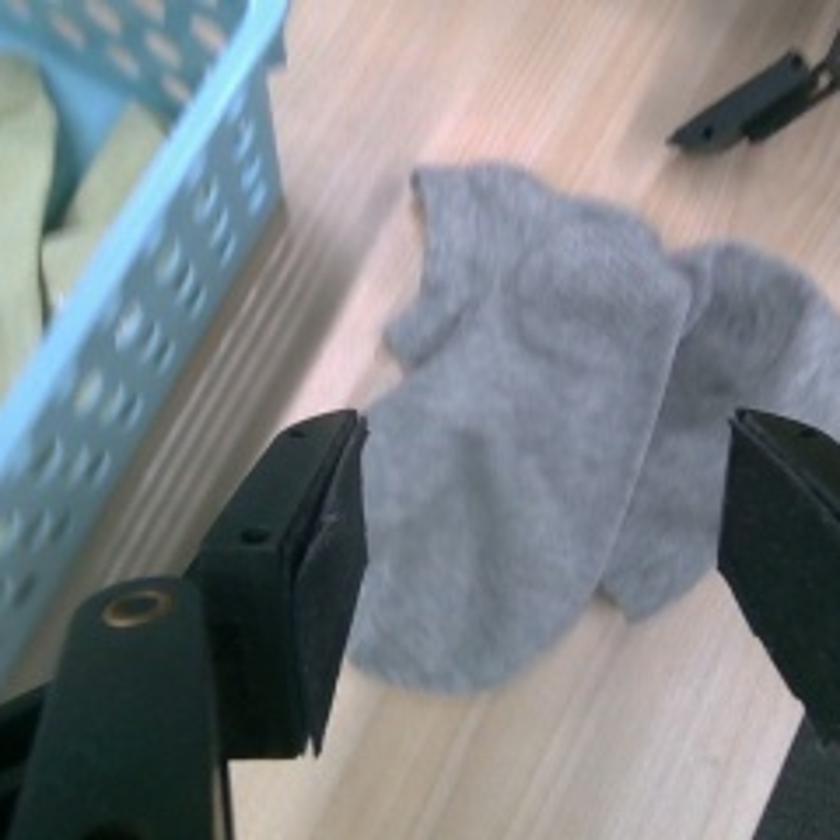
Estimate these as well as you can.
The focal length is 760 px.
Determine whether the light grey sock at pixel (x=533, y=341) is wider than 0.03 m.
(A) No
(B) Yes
B
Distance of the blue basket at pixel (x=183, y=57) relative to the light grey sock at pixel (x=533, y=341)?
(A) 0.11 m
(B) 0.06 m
A
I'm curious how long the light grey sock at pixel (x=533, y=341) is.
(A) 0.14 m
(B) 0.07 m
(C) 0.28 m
A
